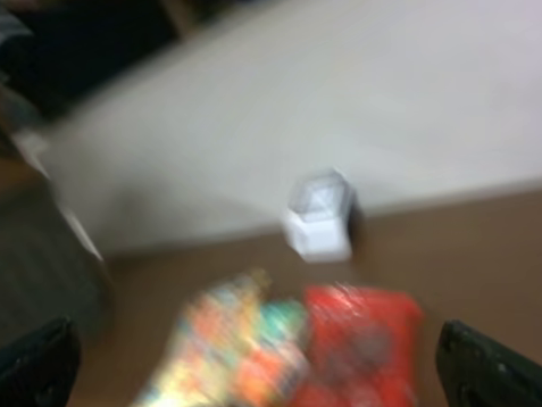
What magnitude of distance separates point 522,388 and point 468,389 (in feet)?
0.059

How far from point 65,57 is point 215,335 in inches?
29.12

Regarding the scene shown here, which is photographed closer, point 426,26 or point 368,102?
point 426,26

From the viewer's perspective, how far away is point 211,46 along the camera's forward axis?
0.649 metres

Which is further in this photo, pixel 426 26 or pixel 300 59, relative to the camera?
pixel 300 59

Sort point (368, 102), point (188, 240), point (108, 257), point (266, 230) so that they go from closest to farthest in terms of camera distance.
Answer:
point (368, 102) → point (266, 230) → point (188, 240) → point (108, 257)

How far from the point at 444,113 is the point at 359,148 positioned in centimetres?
13.8

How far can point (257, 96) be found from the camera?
658 mm

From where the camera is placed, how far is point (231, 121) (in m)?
0.703

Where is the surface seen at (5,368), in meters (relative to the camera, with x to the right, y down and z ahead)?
(-0.050, 0.031, 0.066)

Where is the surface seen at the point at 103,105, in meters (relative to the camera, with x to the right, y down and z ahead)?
(-0.380, -0.223, 0.819)

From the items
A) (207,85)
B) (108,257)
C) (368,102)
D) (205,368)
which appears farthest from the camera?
(108,257)

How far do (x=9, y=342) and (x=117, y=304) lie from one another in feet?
0.664

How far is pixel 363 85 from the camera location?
0.579 metres

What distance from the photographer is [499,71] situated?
500mm

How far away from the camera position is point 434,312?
0.382 metres

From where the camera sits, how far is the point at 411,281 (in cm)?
43.9

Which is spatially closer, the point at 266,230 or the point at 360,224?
the point at 360,224

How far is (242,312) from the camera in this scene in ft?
1.415

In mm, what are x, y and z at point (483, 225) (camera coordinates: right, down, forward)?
(274, 29, 484)

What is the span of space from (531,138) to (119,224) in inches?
36.49

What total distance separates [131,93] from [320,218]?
0.501m

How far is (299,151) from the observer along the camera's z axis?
67.5cm
